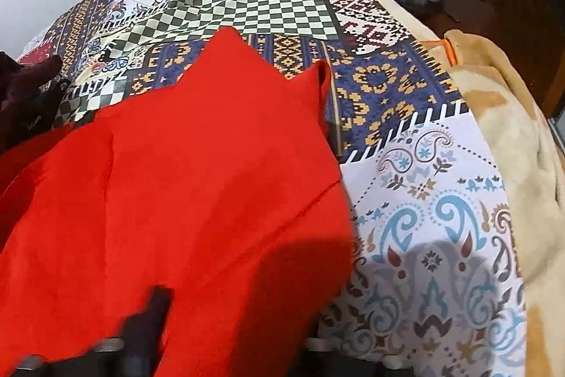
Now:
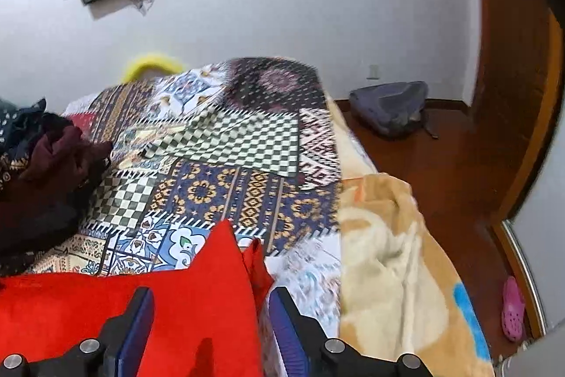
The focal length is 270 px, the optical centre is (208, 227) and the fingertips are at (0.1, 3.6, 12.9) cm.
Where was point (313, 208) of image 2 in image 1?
[389, 77]
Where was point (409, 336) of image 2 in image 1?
out of view
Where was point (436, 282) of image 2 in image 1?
out of view
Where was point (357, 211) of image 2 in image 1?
[474, 77]
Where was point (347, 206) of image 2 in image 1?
[456, 69]
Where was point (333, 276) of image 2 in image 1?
[498, 203]
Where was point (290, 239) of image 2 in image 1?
[372, 128]
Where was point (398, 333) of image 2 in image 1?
out of view
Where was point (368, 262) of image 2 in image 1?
[532, 171]
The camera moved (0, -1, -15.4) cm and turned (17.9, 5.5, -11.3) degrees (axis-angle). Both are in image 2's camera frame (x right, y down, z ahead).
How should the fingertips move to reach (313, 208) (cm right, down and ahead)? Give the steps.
Match in image 1: (389, 77)
Lens distortion: too large to triangulate
Depth ≈ 34.4 cm
Right of the camera ≈ 14.2 cm
Down from the camera ≈ -2.6 cm
From the fingertips = (right, down, depth) - fingertips = (14.2, -2.6, 34.4) - (0.1, 3.6, 12.9) = (14.1, -6.2, 21.5) cm
Would the fingertips close on that exact spot? no
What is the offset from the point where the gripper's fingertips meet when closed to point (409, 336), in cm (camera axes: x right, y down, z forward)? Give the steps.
Match in image 1: out of view, so can't triangulate
Depth ≈ 17.0 cm
Right of the camera ≈ 17.3 cm
Down from the camera ≈ 9.3 cm
From the fingertips = (right, down, depth) - fingertips = (17.3, 9.3, 17.0) - (0.1, 3.6, 12.9) = (17.2, 5.7, 4.1) cm
Would the fingertips close on that exact spot? no
